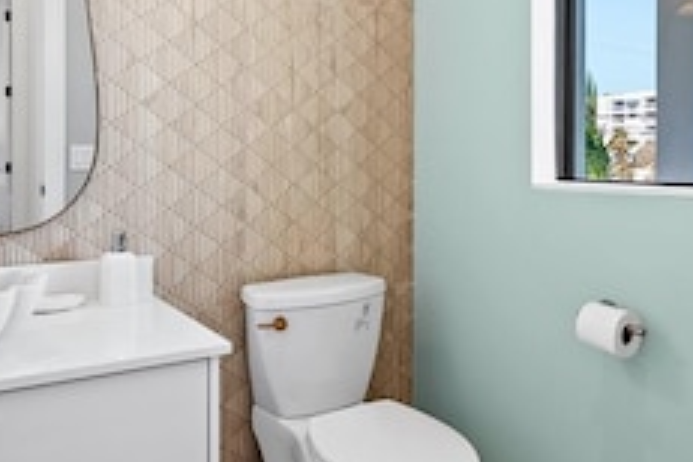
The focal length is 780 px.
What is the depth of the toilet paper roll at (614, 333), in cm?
166.7
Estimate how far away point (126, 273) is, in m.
1.79
